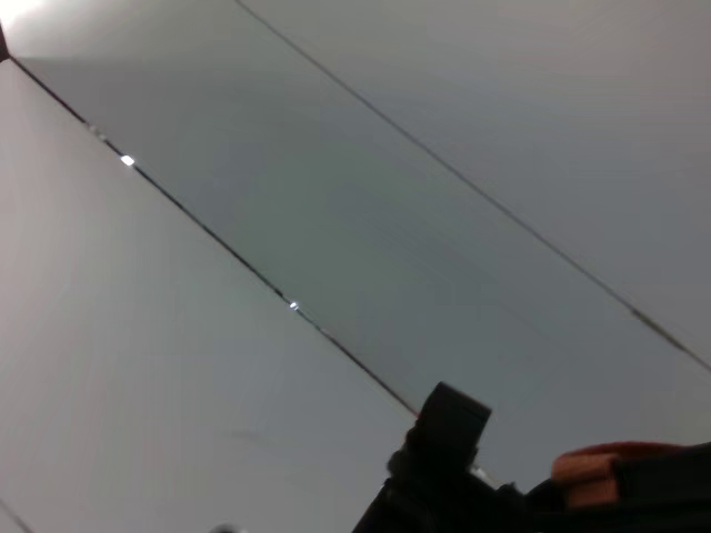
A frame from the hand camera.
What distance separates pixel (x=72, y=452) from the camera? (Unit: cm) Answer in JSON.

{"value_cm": 79}

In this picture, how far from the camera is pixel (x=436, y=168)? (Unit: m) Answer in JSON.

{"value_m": 0.62}

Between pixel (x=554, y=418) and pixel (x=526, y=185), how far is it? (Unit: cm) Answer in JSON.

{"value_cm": 28}

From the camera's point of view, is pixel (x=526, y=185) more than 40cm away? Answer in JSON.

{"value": true}

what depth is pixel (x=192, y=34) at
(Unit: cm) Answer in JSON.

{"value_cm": 73}

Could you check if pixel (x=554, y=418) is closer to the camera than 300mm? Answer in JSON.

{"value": false}

